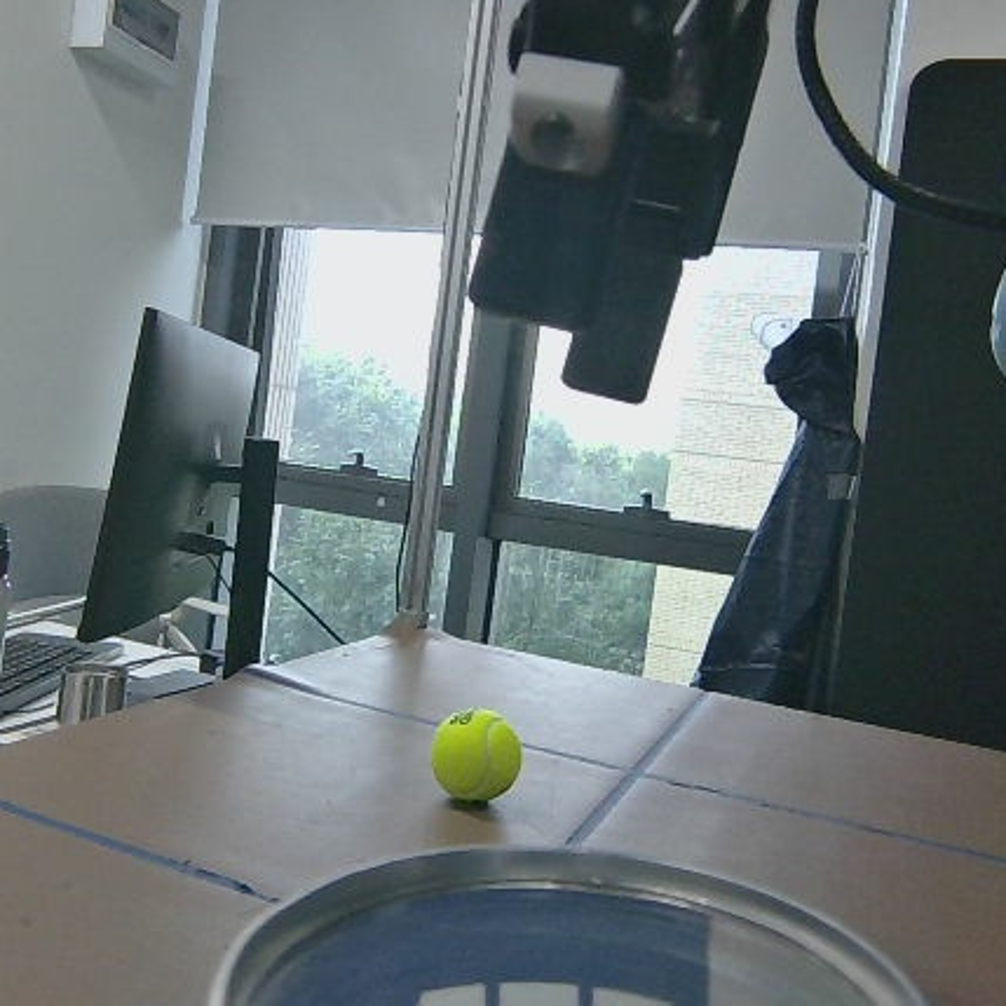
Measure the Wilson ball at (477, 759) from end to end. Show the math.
Real size ≈ 6.3 cm
Endpoints: (477, 709), (477, 800)
Size in the image = 800 − 709 = 91 px
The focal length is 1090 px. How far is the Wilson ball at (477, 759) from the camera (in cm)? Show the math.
Distance = focal length × real size ÷ size in the image = 1090 × 6.3 ÷ 91 = 75.5 cm
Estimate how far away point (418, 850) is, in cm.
69.9
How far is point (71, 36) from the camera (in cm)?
246.4
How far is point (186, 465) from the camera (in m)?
1.187
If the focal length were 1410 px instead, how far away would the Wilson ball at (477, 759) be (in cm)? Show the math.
Distance = focal length × real size ÷ size in the image = 1410 × 6.3 ÷ 91 = 97.6 cm
